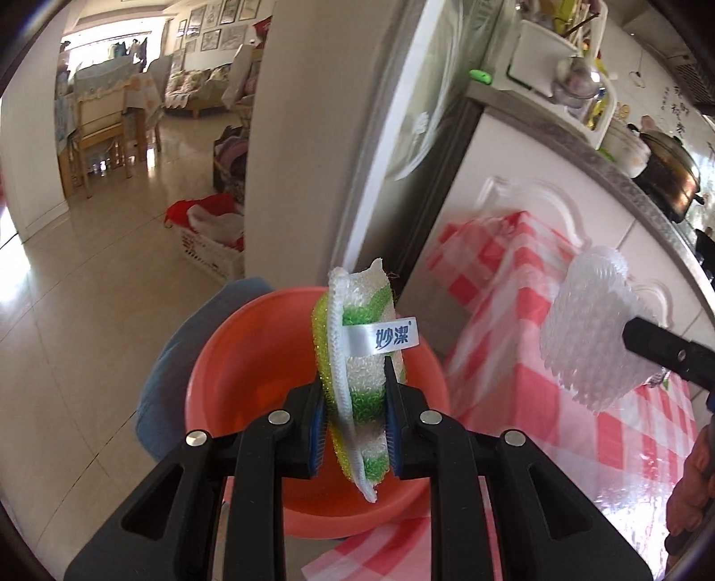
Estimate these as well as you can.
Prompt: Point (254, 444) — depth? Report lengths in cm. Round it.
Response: 6 cm.

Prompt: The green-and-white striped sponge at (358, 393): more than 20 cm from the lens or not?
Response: Nope.

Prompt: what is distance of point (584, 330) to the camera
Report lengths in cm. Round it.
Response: 10 cm.

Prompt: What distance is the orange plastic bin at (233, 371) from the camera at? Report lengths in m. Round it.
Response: 0.24 m.

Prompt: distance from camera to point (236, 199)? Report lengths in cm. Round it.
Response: 103 cm.

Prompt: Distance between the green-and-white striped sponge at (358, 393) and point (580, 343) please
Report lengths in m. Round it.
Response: 0.12 m.

